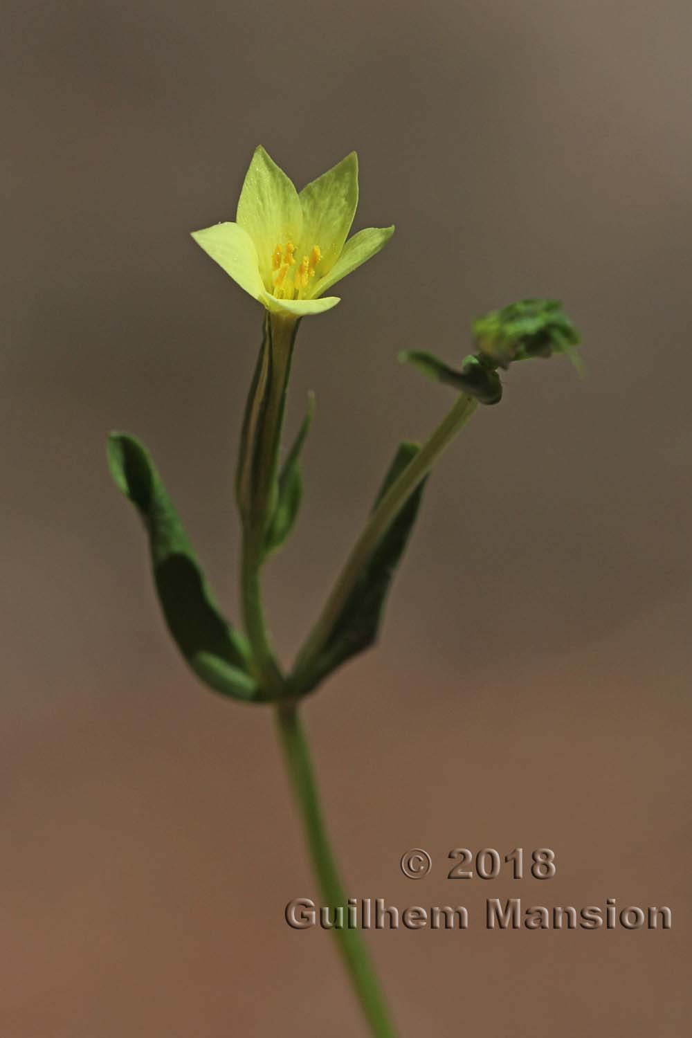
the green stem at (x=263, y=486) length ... 1.9 cm.
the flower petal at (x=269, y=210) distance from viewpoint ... 8.8 cm.
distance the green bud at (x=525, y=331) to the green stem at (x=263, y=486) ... 1.8 cm.
